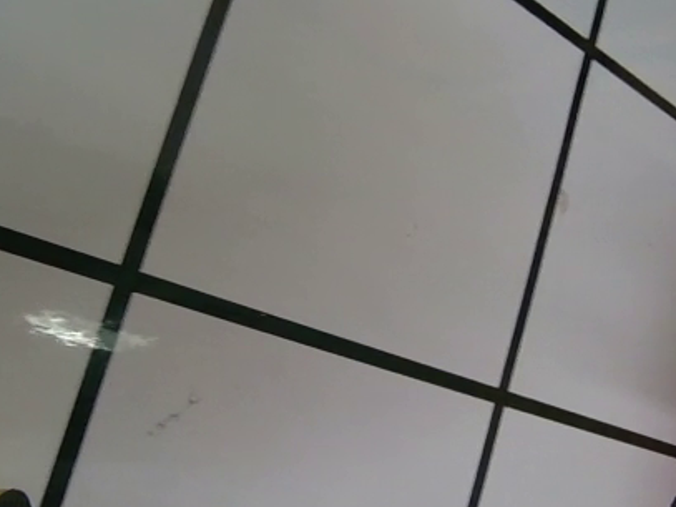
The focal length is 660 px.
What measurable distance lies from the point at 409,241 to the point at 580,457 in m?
0.085

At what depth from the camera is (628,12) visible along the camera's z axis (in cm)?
19.4

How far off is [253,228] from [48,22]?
0.052 m

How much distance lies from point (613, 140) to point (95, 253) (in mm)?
146

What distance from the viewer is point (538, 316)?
17.5cm

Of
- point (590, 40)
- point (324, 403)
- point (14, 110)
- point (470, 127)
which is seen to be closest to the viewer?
point (14, 110)

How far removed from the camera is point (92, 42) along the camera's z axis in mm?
121

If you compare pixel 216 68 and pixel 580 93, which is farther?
pixel 580 93

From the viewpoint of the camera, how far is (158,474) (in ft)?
0.411

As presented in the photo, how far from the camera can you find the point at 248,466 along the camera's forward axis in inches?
5.29

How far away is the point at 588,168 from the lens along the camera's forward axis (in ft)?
0.608

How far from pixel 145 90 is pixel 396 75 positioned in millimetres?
58

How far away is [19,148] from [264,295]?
0.053 m

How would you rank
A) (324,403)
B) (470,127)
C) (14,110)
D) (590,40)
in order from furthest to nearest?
1. (590,40)
2. (470,127)
3. (324,403)
4. (14,110)

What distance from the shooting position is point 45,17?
11.7 centimetres

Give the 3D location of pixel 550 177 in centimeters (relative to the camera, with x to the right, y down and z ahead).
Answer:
(5.7, -2.1, 17.8)

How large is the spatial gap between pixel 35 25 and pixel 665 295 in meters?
0.185

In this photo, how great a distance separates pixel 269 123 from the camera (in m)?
0.138

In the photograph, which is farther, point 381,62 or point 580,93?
point 580,93

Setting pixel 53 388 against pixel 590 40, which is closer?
pixel 53 388

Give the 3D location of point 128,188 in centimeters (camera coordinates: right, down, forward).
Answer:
(-3.9, -1.2, 12.3)

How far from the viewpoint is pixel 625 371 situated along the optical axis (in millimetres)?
193

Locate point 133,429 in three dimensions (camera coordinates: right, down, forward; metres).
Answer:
(-0.039, 0.033, 0.123)
